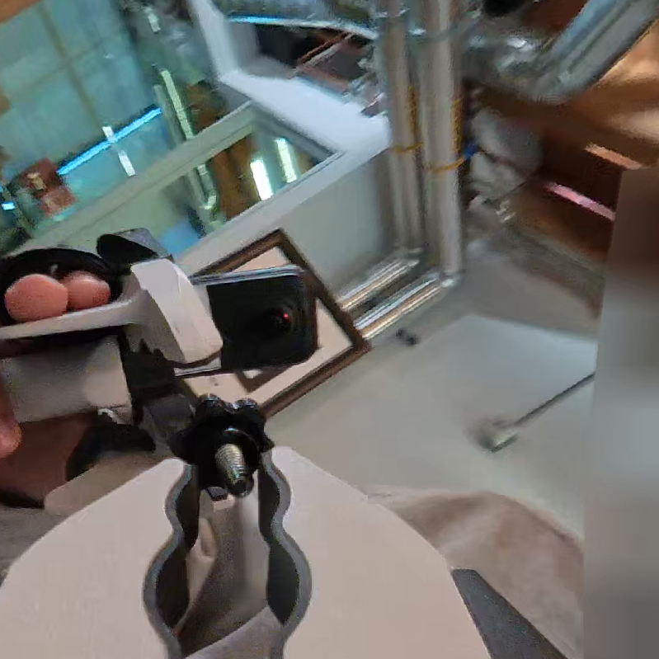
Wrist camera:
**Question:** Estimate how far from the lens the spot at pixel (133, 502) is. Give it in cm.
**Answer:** 10.2 centimetres

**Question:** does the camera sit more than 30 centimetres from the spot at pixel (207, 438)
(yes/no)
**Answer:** no

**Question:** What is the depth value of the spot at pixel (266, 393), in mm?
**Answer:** 969 millimetres

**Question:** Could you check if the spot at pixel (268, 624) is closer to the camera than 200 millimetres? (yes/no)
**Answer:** no

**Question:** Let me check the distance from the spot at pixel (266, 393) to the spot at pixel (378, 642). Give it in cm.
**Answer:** 90.0 centimetres

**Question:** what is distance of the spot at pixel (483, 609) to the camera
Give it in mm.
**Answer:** 85 millimetres

